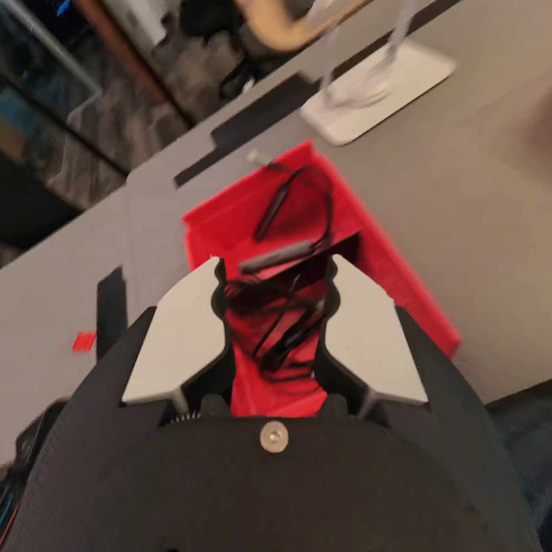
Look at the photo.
Between the dark divider at (343, 247) and the red bin at (388, 268), the one that comes first in depth is the red bin.
From the viewpoint of this photo, the grey hub at (276, 256) is 364 mm away.
The distance from the camera to the grey table at (448, 209) is 310 mm.
Taking depth into account, the surface at (417, 294) and the surface at (85, 322) are 616 mm apart.
